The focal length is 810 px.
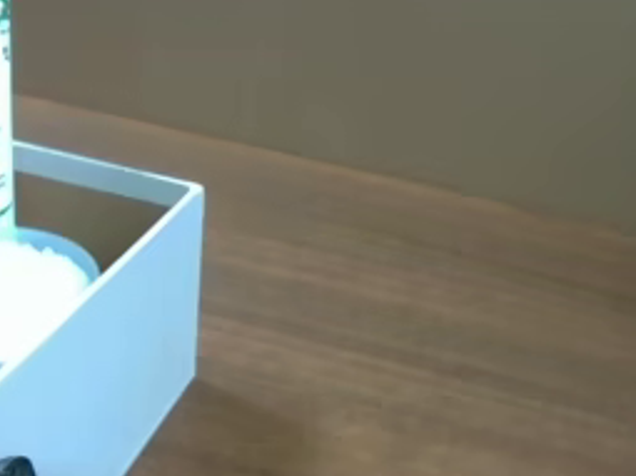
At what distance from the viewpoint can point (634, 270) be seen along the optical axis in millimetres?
543

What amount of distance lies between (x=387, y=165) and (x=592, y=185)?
0.522 feet

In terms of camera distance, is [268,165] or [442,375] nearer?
[442,375]

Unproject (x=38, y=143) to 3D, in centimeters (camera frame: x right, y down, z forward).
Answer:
(-19.7, -6.9, 61.9)

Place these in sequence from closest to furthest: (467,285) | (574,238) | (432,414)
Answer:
(432,414) < (467,285) < (574,238)

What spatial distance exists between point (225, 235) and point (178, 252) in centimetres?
18.8

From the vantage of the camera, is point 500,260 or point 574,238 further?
point 574,238

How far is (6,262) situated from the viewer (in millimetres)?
325

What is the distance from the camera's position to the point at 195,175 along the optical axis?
59.7 centimetres

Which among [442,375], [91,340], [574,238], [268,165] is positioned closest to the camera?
[91,340]

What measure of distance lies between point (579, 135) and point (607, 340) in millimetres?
180

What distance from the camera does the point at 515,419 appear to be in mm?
395

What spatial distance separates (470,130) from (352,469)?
1.044ft

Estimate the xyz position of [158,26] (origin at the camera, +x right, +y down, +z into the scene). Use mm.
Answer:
(-118, -161, 633)

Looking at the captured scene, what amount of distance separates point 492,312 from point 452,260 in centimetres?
6.1

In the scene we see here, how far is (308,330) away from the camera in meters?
0.446

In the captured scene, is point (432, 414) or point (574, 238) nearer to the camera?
point (432, 414)

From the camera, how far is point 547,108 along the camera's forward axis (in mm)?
575

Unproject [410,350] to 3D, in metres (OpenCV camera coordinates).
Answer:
(0.051, 0.060, 0.437)

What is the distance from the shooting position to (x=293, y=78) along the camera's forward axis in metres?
0.621

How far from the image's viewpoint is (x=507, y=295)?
497 mm

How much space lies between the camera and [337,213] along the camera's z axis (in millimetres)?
570

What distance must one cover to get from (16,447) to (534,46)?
434 millimetres
